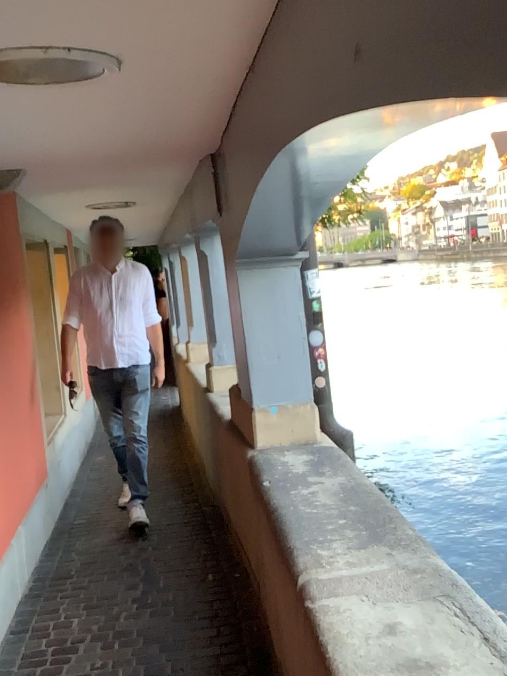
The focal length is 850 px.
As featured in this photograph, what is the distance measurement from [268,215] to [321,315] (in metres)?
1.27

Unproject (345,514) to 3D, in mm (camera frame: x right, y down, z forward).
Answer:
(300, 578, 2800)

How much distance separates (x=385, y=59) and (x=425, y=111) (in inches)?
5.7

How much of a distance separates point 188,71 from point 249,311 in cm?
184

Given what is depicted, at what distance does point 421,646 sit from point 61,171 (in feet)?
9.94

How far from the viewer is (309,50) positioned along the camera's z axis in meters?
1.43

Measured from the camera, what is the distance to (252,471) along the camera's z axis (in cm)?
346

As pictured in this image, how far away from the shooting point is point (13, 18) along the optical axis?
64.4 inches

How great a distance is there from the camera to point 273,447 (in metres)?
3.80

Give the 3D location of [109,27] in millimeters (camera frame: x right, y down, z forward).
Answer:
(-295, -636, 1729)

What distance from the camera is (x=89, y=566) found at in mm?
4460

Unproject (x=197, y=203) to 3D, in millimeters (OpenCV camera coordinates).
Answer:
(-291, -698, 4390)

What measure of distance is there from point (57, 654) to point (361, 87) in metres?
2.99

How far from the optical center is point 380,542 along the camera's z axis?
2.50 meters

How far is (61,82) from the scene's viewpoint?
7.21 ft

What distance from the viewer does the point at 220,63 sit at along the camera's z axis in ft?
6.76

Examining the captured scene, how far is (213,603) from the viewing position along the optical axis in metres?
3.88
